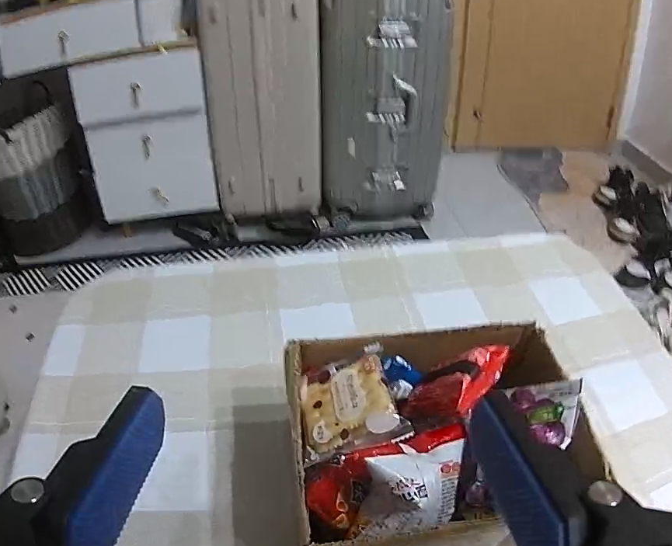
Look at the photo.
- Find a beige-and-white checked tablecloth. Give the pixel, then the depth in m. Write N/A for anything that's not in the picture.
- (x=192, y=339), 0.593 m
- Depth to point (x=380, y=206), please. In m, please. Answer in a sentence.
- Point (x=380, y=206) sits 1.810 m from the camera.
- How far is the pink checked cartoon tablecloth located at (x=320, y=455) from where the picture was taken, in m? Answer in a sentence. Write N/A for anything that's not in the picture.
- N/A
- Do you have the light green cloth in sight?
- No
